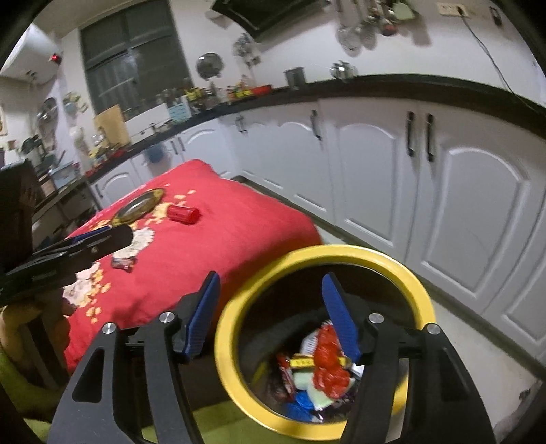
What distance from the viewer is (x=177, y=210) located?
38.8 centimetres

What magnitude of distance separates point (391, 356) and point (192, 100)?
2.35 m

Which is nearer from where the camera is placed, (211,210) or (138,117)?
(211,210)

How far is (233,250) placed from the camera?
0.942 ft

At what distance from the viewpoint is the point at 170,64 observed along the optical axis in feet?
5.18

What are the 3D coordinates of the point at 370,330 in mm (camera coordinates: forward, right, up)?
(70, 40, -43)

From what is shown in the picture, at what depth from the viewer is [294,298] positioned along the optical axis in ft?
1.13

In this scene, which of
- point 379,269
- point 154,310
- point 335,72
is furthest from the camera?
point 335,72

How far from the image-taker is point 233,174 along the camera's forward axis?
1852 mm

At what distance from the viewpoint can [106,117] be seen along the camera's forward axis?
1404 mm

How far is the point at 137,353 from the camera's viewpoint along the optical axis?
6.0 centimetres

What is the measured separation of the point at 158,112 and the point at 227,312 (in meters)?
2.24

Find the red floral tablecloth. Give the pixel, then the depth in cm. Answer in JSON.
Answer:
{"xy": [212, 246], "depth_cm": 30.1}

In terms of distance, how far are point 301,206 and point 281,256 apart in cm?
92.1

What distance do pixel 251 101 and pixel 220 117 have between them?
635mm

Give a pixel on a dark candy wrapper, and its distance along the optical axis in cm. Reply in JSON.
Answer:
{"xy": [124, 263], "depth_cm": 30.4}

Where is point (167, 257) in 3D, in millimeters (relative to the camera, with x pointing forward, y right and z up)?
(304, -167, -53)

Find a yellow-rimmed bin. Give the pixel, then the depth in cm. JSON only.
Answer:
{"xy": [386, 260], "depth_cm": 26.2}

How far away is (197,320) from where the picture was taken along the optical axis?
8.0 centimetres

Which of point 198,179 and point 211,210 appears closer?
point 211,210
